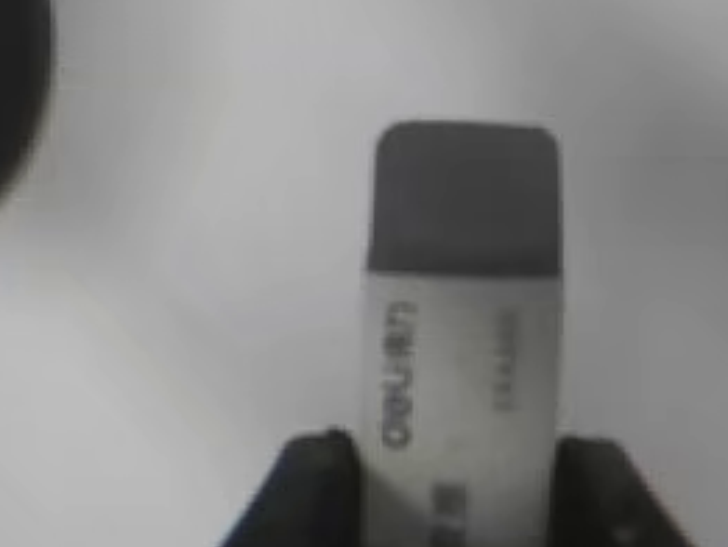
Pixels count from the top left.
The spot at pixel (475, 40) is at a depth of 0.215 m.
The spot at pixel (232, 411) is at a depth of 0.222 m.
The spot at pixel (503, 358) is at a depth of 0.108 m.
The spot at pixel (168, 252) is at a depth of 0.221 m.
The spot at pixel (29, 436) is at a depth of 0.225 m.
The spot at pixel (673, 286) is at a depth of 0.216 m.
